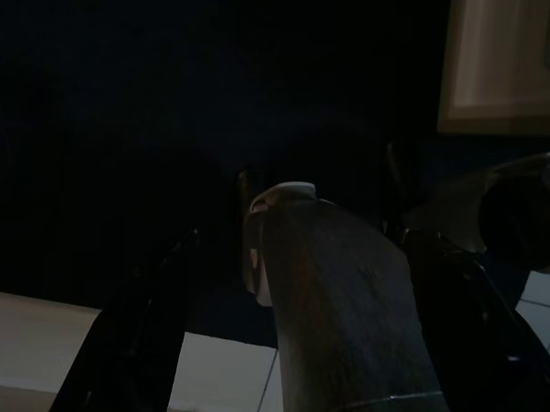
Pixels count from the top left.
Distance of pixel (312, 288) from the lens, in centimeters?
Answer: 14.3 centimeters, roughly.
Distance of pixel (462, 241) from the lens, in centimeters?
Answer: 35.8 centimeters, roughly.
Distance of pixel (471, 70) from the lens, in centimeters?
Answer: 46.7 centimeters, roughly.
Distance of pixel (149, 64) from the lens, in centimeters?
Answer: 53.7 centimeters, roughly.
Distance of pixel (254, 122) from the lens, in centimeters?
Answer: 57.4 centimeters, roughly.
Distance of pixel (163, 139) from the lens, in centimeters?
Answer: 56.3 centimeters, roughly.
